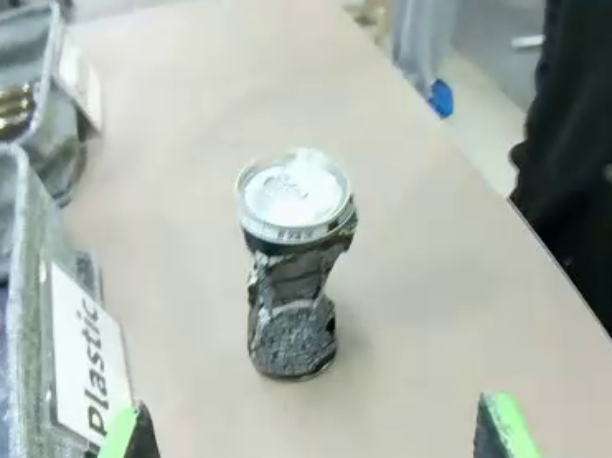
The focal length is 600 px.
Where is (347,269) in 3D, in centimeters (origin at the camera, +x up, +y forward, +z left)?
(-2.8, 40.9, -2.8)

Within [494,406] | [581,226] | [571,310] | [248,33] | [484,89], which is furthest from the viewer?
[484,89]

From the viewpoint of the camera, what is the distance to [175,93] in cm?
59.9

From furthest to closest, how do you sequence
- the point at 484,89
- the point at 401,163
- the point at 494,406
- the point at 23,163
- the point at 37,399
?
1. the point at 484,89
2. the point at 401,163
3. the point at 23,163
4. the point at 37,399
5. the point at 494,406

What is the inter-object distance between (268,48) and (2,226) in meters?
0.378

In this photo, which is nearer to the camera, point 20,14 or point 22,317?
point 22,317

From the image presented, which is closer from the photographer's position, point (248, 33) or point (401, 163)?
point (401, 163)

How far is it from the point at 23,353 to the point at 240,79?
42.8cm

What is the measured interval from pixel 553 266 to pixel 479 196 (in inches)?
3.37

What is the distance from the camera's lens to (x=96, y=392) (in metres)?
0.294

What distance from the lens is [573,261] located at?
443 millimetres

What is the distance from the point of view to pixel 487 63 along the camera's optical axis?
8.498ft

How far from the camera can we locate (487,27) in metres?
2.879

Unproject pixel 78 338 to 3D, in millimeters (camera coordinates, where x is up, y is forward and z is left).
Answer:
(-59, 305, 124)

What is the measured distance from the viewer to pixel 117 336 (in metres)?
0.357

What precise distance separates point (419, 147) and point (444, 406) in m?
0.250

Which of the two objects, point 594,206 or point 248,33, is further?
point 248,33

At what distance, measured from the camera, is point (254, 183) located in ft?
0.911

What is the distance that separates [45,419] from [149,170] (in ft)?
0.978

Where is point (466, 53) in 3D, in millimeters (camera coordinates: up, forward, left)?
(826, 2658, -747)

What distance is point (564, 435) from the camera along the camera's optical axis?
30.6 cm

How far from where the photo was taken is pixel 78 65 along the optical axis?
1.838 feet

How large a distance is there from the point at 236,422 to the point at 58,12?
0.477 metres
